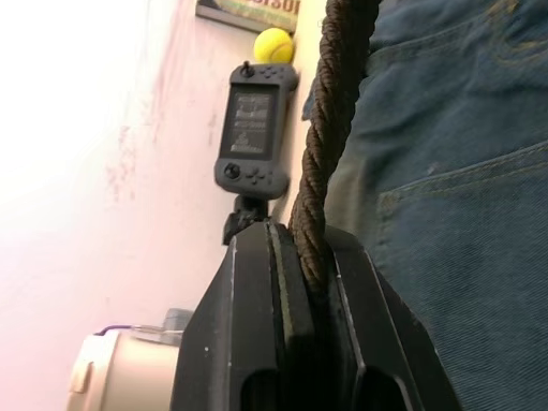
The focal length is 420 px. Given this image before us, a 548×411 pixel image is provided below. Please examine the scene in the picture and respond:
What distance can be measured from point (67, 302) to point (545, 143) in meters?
0.616

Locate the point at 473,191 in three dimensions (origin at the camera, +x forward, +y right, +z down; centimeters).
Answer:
(19.8, 9.4, -0.7)

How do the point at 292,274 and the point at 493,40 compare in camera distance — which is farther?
the point at 493,40

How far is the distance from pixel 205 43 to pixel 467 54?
55.7 cm

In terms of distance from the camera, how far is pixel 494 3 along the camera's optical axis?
209 mm

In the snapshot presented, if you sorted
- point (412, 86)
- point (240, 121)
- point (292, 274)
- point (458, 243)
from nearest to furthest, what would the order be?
point (292, 274) → point (458, 243) → point (412, 86) → point (240, 121)

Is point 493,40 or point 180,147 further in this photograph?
point 180,147

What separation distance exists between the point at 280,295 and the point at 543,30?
0.601ft

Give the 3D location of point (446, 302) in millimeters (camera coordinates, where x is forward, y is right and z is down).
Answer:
(198, 81, 46)

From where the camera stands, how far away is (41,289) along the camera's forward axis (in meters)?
0.594

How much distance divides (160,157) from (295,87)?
23.4 cm

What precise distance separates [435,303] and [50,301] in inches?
22.28

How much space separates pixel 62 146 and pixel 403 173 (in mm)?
553

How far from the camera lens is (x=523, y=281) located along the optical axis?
0.162 m

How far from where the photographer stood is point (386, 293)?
0.219 feet

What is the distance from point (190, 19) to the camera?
69.9 cm

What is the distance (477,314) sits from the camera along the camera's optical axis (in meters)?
0.179

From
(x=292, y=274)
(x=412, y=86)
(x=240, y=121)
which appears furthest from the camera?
(x=240, y=121)

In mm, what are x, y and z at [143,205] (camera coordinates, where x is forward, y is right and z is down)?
(642, -201, 0)

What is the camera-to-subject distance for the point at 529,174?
0.171 metres

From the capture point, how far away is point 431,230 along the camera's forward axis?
8.68 inches

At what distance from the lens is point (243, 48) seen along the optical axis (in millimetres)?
707

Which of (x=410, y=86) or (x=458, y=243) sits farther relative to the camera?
(x=410, y=86)
